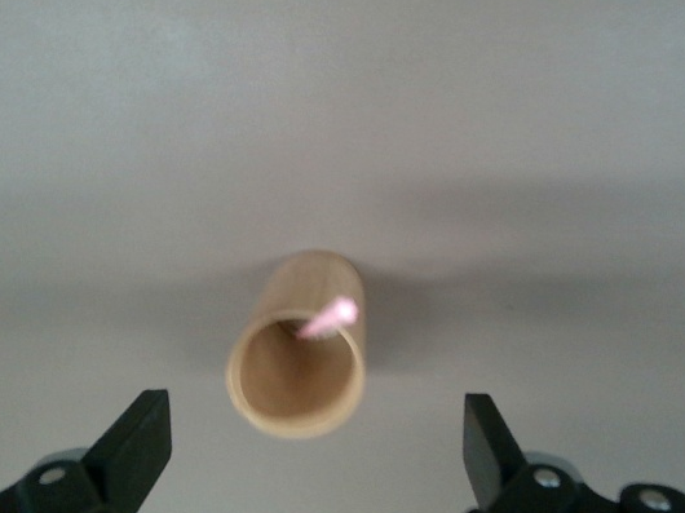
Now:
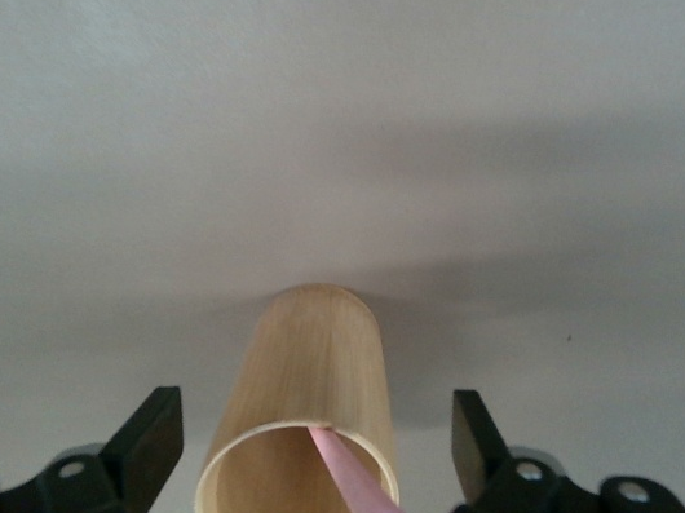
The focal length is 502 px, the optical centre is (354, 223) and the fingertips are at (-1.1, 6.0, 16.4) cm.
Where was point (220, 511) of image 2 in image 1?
[242, 384]
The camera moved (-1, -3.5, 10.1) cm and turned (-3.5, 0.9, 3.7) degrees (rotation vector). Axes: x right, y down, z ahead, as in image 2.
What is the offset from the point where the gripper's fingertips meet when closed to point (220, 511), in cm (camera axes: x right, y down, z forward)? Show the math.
In image 1: (242, 384)
Lens distortion: small
Without the rotation = (242, 384) rotated by (3.5, -0.9, -3.7) degrees = (245, 358)
Disparity in y = 358 - 511 = -153 px
Pixels from centre = 358 - 223 = 135 px
Depth = (focal length · move down - pixels from centre · move ahead) / disparity = (502 · (-3.5) - 135 · 10.1) / (-153) = (-1757 - 1363.5) / (-153) = -3120.5 / (-153) = 20.4 cm
Right of the camera ≈ -5.5 cm
Down from the camera ≈ 11.9 cm
Offset = (right, down, depth) - fingertips = (-5.5, 11.9, 20.4) - (-1.1, 6.0, 16.4) = (-4.4, 5.9, 4.0) cm
If I closed now, would that point be between the fingertips? no
